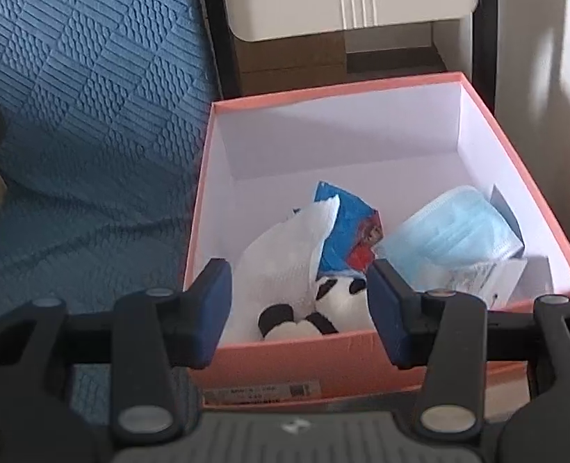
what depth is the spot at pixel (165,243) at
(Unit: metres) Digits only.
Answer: 0.602
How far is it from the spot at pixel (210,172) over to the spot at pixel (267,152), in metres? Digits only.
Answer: 0.124
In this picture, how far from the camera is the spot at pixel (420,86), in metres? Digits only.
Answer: 0.574
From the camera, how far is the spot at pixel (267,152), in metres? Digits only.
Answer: 0.629
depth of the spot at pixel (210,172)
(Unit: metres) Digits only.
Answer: 0.523
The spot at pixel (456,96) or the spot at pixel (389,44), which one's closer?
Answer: spot at pixel (456,96)
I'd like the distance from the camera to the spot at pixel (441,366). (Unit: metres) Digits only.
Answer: 0.071
